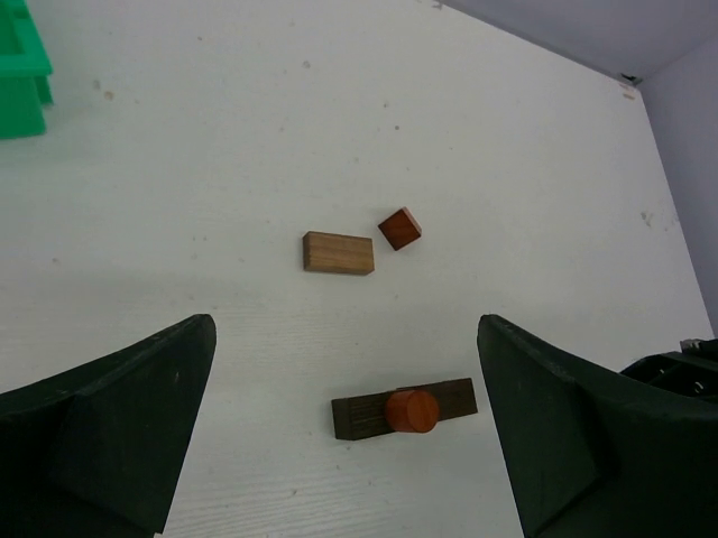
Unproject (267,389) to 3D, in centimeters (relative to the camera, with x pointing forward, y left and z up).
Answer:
(31.9, 7.2, -8.5)

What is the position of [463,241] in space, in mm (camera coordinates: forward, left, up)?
(471, -105, 33)

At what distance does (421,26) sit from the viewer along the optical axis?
54.3 centimetres

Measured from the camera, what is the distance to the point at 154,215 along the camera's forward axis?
316 millimetres

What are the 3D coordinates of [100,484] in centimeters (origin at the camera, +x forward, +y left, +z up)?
(8.7, 5.3, -4.3)

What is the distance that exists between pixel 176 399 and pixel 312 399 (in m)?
0.221

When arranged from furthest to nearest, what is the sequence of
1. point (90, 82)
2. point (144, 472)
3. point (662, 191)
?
point (662, 191)
point (90, 82)
point (144, 472)

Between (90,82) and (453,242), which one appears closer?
(90,82)

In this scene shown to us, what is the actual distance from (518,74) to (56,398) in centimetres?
68.5

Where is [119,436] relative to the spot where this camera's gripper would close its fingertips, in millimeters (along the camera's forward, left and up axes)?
(-55, 45, -11)

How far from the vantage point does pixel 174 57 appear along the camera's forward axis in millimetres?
361

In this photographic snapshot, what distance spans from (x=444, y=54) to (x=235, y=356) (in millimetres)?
456

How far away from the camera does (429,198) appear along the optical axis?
464 mm

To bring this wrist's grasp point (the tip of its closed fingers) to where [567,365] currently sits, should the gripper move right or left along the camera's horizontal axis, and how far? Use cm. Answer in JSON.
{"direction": "right", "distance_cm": 5.2}

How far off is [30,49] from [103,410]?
0.804 feet

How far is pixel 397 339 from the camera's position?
387 mm

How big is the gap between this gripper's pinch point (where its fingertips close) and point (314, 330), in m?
0.206

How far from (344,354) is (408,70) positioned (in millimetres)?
345

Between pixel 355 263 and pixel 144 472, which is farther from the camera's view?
pixel 355 263

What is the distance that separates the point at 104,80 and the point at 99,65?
1.3 cm

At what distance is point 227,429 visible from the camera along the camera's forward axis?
298 mm

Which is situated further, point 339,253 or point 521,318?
point 521,318

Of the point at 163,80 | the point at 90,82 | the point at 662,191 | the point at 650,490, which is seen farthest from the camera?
the point at 662,191

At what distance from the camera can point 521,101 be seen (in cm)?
60.7

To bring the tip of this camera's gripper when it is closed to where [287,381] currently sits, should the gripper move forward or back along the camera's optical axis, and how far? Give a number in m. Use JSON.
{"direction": "forward", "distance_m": 0.179}

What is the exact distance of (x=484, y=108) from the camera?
561mm

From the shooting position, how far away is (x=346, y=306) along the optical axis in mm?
371
